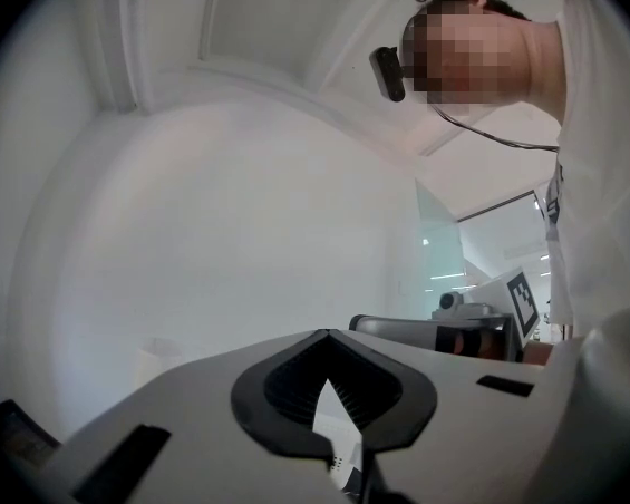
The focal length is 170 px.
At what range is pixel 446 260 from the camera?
1199 millimetres

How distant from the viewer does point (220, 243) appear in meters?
0.656

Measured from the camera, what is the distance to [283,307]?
2.294ft

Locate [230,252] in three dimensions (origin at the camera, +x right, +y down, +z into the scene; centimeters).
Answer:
(-35.3, 0.4, 66.4)

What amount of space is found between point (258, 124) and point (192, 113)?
0.421 metres

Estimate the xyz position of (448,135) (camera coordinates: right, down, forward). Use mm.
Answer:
(1785, -1574, 1583)

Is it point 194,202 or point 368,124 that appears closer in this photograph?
point 194,202

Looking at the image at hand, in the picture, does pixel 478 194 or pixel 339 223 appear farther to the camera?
pixel 478 194

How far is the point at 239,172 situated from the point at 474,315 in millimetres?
947

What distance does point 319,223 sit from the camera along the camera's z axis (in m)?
0.864

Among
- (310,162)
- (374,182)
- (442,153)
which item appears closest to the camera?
(310,162)

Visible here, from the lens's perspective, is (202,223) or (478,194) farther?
(478,194)

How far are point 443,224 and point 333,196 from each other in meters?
1.102

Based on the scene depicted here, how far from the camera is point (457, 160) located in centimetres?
160.6

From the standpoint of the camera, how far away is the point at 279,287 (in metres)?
0.713

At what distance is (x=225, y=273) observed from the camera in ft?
2.099

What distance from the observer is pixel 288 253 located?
0.762m

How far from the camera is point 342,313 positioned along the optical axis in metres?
0.796

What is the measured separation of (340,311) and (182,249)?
0.753 meters

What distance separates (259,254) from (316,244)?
0.277m

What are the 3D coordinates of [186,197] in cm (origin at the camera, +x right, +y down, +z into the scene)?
(-57.0, -23.4, 63.0)

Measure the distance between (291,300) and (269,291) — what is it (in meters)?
0.104

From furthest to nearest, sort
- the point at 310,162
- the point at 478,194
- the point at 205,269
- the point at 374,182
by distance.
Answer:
1. the point at 478,194
2. the point at 374,182
3. the point at 310,162
4. the point at 205,269
